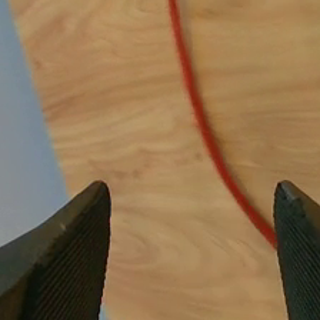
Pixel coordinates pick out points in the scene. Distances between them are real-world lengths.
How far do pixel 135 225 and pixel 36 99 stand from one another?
9.29 inches

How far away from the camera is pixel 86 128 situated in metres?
0.508

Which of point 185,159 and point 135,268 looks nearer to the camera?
point 185,159

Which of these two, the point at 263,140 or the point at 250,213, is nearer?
the point at 263,140

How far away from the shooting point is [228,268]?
14.90 inches

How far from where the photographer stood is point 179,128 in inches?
14.67

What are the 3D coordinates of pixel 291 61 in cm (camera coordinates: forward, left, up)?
(26.5, -6.5, 4.8)

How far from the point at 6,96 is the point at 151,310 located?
290mm

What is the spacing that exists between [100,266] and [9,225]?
20.53 inches

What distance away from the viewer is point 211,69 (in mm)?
321

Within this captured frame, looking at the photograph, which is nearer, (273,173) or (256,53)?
(256,53)

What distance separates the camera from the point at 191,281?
429 millimetres

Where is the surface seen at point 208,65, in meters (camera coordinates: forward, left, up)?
(0.323, -0.028, 0.056)

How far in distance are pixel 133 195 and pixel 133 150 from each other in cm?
4.5

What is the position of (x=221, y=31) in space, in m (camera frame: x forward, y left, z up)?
(0.302, -0.034, 0.071)

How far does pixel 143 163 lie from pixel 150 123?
1.66 inches

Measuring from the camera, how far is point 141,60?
1.265 ft

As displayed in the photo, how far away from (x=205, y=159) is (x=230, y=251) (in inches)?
2.54

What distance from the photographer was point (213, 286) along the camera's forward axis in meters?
0.403

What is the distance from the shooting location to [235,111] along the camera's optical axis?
31.6cm

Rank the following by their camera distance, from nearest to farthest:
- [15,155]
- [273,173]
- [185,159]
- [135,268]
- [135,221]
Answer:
[273,173] → [185,159] → [135,221] → [135,268] → [15,155]

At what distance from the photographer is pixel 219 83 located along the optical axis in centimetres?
32.0

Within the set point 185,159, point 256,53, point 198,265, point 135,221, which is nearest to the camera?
point 256,53
